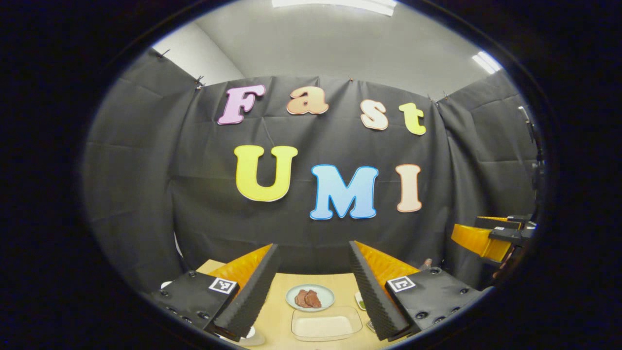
[request] depth of the spot at pixel column 281, row 172
Report lengths in centimetres. Leave out the unit.
[reply] 82.2
[request] depth of the spot at pixel column 248, row 115
Report lengths in centimetres. Leave out the unit.
[reply] 84.7
[request] depth of the spot at pixel column 306, row 205
Report lengths in centimetres. Leave out the unit.
[reply] 81.9
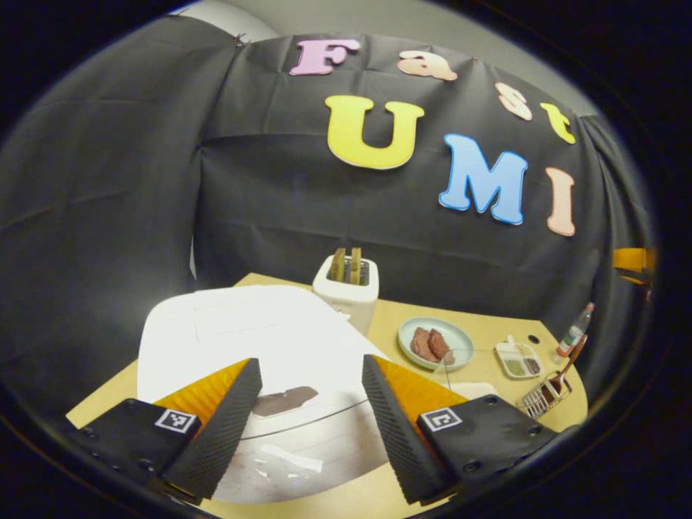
[request] depth of the spot at pixel column 373, row 130
Report lengths in centimetres. Leave out the unit.
[reply] 70.4
[request] depth of the spot at pixel column 151, row 223
Report lengths in centimetres. Leave out the unit.
[reply] 58.0
[request] depth of the spot at pixel column 163, row 145
Report lengths in centimetres. Leave out the unit.
[reply] 52.8
